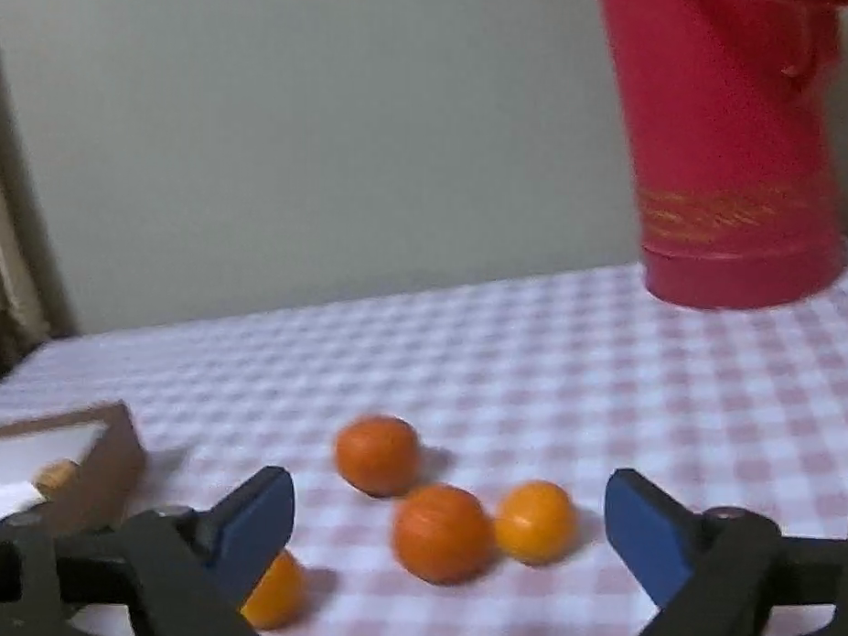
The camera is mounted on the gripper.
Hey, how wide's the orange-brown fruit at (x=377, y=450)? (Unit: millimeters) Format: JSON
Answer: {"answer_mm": 39}
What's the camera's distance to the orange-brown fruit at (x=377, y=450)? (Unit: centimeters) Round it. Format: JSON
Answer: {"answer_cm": 30}
